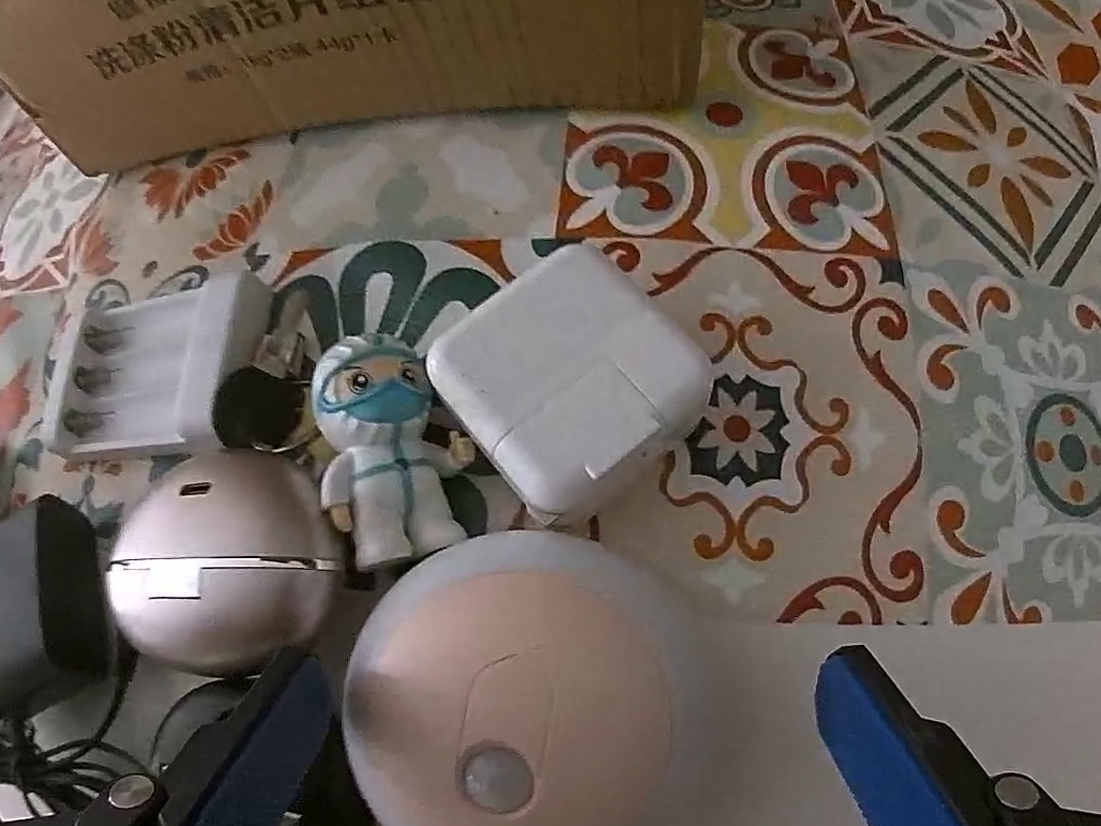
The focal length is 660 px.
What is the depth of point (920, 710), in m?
0.125
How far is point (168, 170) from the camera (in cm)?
19.4
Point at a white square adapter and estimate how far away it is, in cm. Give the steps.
Pixel: (573, 373)
Edge pixels: (483, 451), (660, 309)
Size in pixels = √((660 − 483)² + (451 − 309)²) = 227 px
Real size ≈ 4.4 cm
Depth = focal length × real size / size in pixels = 660 × 4.4 / 227 = 12.8 cm
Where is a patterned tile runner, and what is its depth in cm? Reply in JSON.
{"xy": [989, 271], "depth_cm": 15.0}
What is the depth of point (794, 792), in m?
0.124
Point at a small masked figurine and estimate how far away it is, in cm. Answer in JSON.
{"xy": [382, 444], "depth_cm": 13.1}
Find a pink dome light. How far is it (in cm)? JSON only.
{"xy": [516, 711], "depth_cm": 10.3}
